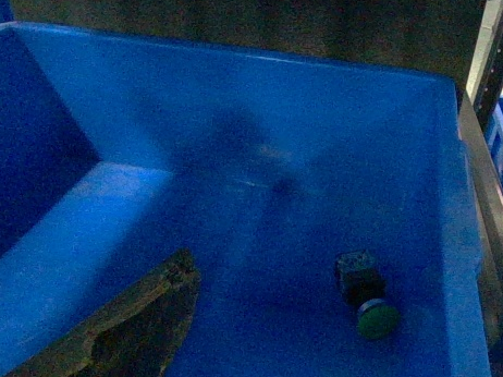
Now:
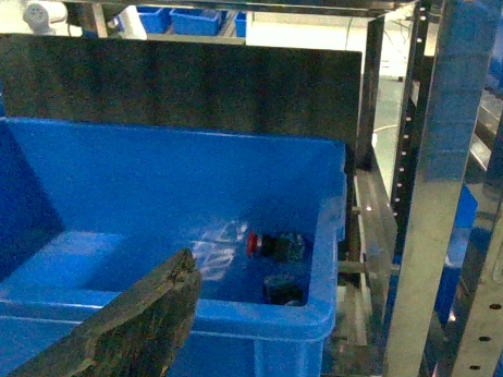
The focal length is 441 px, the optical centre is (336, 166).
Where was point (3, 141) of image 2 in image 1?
[14, 52]
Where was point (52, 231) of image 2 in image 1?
[87, 161]
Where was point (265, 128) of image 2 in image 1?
[344, 52]
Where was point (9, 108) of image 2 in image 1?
[16, 7]
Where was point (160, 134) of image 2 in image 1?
[205, 54]
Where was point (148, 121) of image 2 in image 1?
[190, 34]
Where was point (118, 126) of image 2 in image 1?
[151, 41]
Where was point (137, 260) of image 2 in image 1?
[182, 208]
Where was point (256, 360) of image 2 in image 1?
out of view
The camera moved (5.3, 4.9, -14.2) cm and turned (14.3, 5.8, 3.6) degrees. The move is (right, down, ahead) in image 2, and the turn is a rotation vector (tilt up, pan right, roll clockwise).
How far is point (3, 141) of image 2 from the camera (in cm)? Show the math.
Match in image 1: (14, 52)
Lens distortion: small
Corrected for the turn = (14, 52) rotated by (-14.3, -5.8, -3.6) degrees = (-53, 183)
Shift in x = -53 - 3 = -56 px
Pixels from centre = -53 - 336 = -389 px
Depth = (focal length * move right - pixels from centre * move ahead) / shift = (441 * 5.3 - (-389) * (-14.2)) / (-56) = (2337.3 - 5523.8) / (-56) = -3186.5 / (-56) = 56.9 cm
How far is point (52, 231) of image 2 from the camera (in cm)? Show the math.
Match in image 1: (87, 161)
Lens distortion: small
Corrected for the turn = (87, 161) rotated by (-14.3, -5.8, -3.6) degrees = (18, 296)
Shift in y = 296 - 231 = 65 px
Pixels from centre = 296 - 166 = 130 px
Depth = (focal length * move down - pixels from centre * move ahead) / shift = (441 * 4.9 - 130 * (-14.2)) / 65 = (2160.9 - (-1846)) / 65 = 4006.9 / 65 = 61.6 cm
